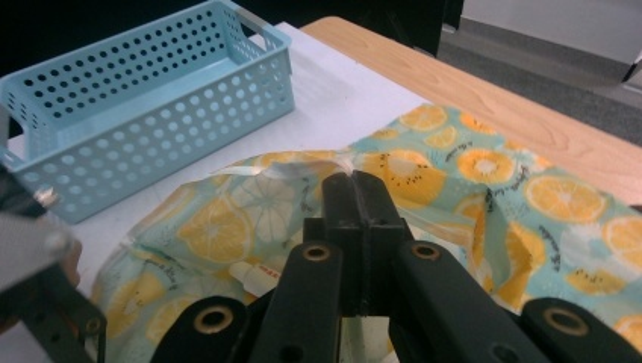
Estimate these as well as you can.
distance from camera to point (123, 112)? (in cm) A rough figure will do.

44 centimetres.

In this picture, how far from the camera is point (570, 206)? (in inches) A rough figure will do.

10 inches.

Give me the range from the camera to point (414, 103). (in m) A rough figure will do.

0.37 metres.

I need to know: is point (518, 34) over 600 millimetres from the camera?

Yes.

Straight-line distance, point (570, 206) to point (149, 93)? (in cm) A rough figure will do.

51 centimetres.

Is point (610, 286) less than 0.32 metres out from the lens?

Yes.

